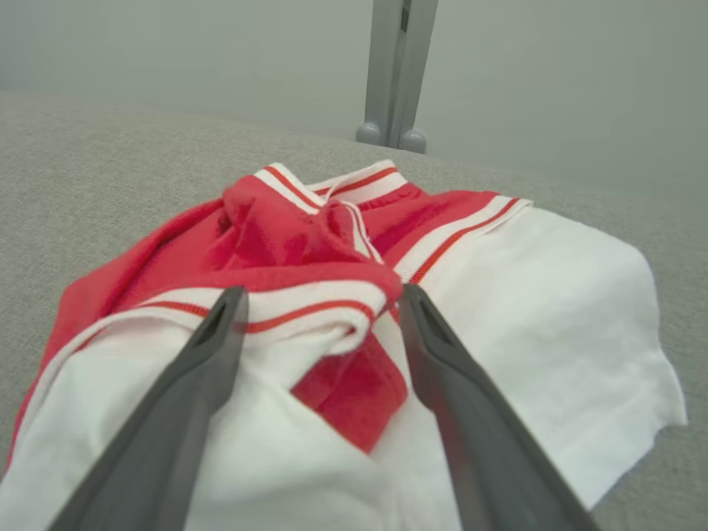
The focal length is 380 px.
Question: I'd like to know which is nearer the camera: the surface at x=231, y=81 or the surface at x=579, y=276.
[A] the surface at x=231, y=81
[B] the surface at x=579, y=276
Answer: B

Question: how far the surface at x=231, y=81 from the surface at x=579, y=276
[A] 612 mm
[B] 376 mm
[C] 231 mm
Answer: A

Question: distance camera the surface at x=73, y=262
[A] 66 mm
[B] 111 mm
[C] 39 mm
[D] 187 mm
Answer: D

Question: Estimate depth: the surface at x=466, y=411.
[A] 119 mm
[B] 45 mm
[C] 193 mm
[D] 73 mm
Answer: D

Question: What is the distance between the camera and the surface at x=665, y=393?
[A] 264 mm
[B] 81 mm
[C] 146 mm
Answer: C

